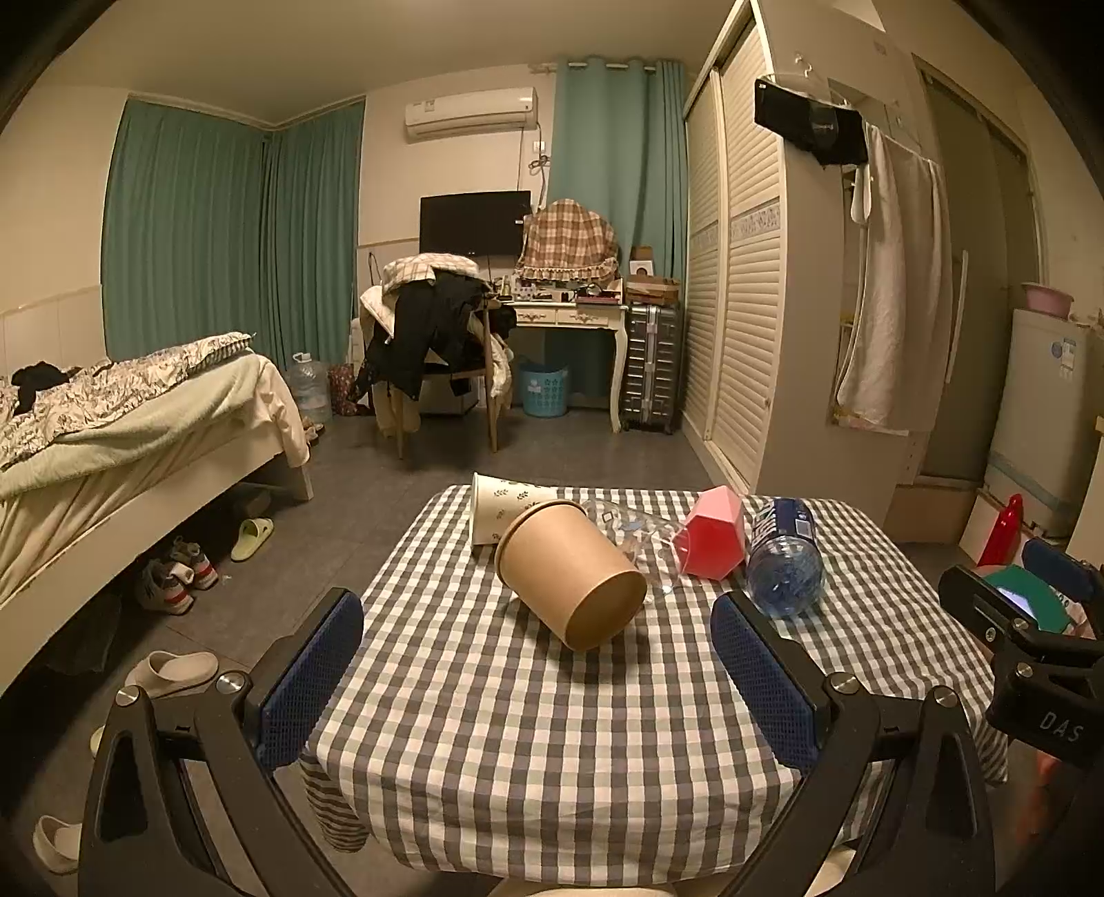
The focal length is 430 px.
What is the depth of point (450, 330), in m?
1.43
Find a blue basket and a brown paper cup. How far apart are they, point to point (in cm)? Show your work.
Blue basket: pixel (542, 384), depth ~ 242.5 cm
Brown paper cup: pixel (584, 590), depth ~ 25.5 cm
Gap across the image ~ 58.1 cm
Depth gap = 242.5 - 25.5 = 217.0 cm
Straight-line distance = sqrt(gap across the image**2 + depth gap**2) = sqrt(58.1**2 + 217.0**2) = 224.6 cm
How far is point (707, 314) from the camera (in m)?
1.84
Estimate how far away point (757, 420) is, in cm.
126.1
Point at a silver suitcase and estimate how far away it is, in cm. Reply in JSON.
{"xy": [649, 390], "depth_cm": 218.4}
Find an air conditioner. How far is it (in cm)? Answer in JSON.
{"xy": [511, 107], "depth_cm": 187.8}
